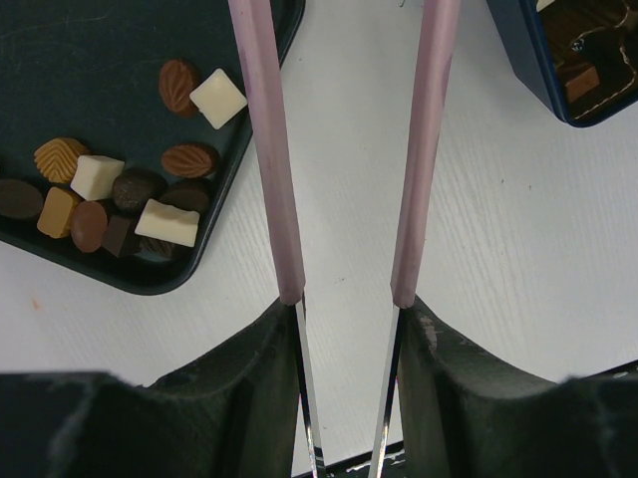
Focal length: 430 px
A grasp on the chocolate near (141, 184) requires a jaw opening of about 3 centimeters.
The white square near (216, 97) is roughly 3 centimeters across.
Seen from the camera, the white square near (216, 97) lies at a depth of 27 centimeters.
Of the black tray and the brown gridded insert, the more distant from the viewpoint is the black tray.
